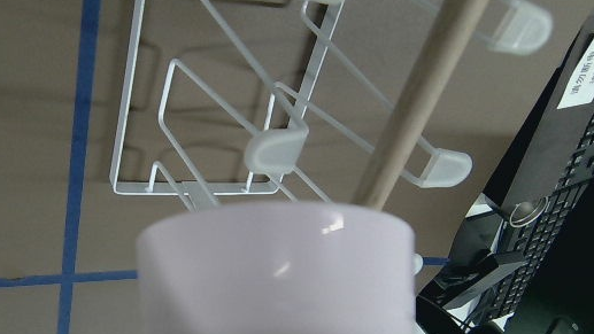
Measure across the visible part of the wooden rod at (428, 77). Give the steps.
Real size ≈ 1.3 cm
Endpoints: (412, 69), (444, 85)
Size in pixels = √((444 − 412)² + (85 − 69)²) = 36 px
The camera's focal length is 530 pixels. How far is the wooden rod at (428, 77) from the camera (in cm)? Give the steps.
Distance from the camera = focal length × real size / size in pixels = 530 × 1.3 / 36 = 19.1 cm
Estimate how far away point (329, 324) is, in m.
0.102
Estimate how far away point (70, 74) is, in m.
0.320
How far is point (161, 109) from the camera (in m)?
0.352
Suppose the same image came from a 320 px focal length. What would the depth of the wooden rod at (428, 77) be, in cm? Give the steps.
Distance from the camera = focal length × real size / size in pixels = 320 × 1.3 / 36 = 11.6 cm
